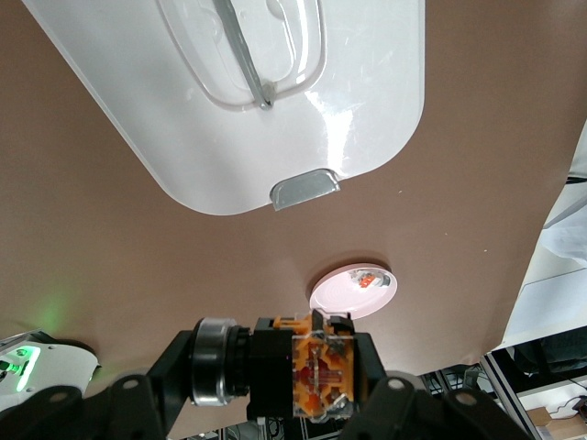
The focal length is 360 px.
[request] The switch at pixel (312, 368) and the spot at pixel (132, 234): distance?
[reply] The estimated distance from the spot at pixel (132, 234) to the switch at pixel (312, 368) is 18.6 in.
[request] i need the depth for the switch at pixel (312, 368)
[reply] The switch at pixel (312, 368) appears at a camera distance of 5.2 in.
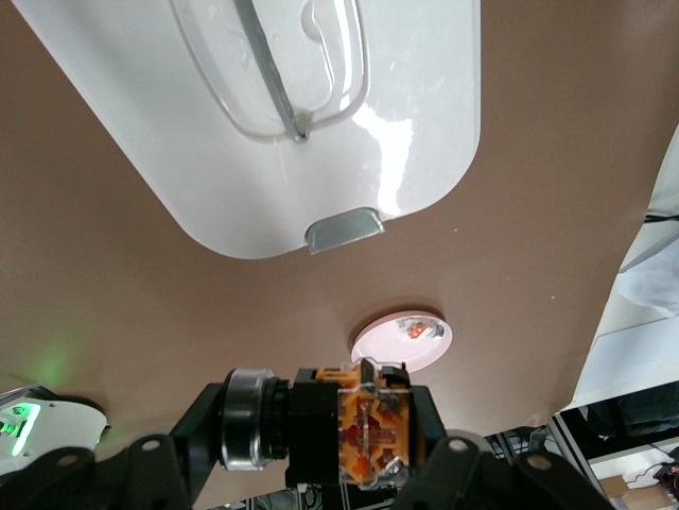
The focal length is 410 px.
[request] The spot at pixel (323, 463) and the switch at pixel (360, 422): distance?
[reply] The estimated distance from the switch at pixel (360, 422) to the spot at pixel (323, 463) is 0.7 in.
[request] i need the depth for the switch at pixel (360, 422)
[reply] The switch at pixel (360, 422) appears at a camera distance of 5.3 in.
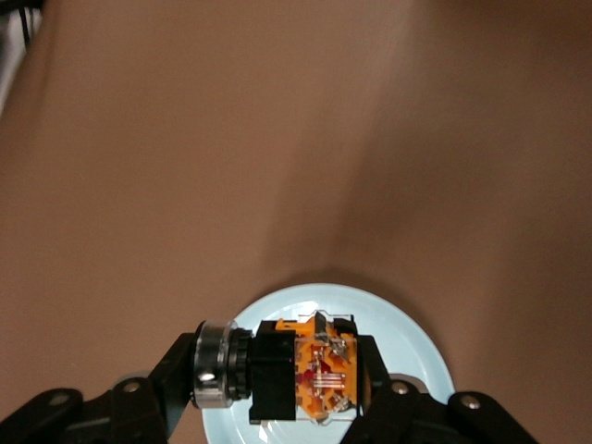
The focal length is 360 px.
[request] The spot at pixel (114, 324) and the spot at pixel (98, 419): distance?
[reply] The estimated distance from the spot at pixel (98, 419) to the spot at pixel (114, 324) is 9.0 in.
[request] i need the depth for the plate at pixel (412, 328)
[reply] The plate at pixel (412, 328) appears at a camera distance of 10.2 in.
